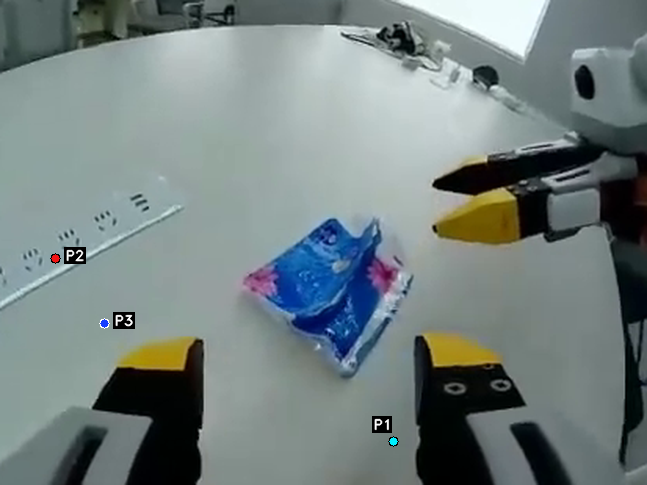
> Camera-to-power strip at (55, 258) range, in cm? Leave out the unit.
21.8
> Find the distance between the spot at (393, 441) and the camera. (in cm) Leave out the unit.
20.7
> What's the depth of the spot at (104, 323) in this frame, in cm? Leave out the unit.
20.4
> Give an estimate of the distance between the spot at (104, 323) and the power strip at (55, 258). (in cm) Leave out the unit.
8.2
